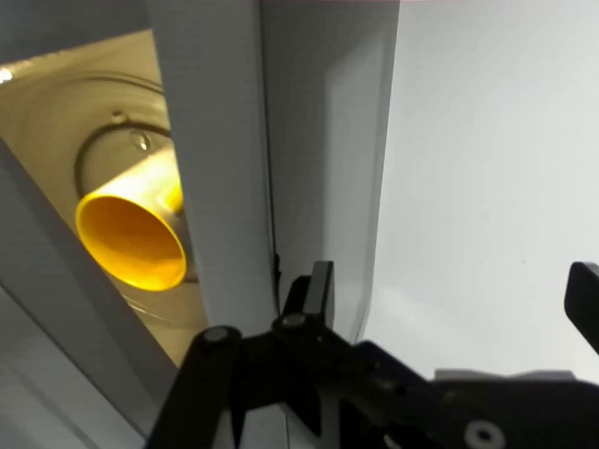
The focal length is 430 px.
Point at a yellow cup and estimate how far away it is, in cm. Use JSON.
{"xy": [132, 222], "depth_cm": 32.2}
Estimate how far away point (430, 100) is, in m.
0.347
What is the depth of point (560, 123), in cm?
33.6
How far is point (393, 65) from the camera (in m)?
0.337
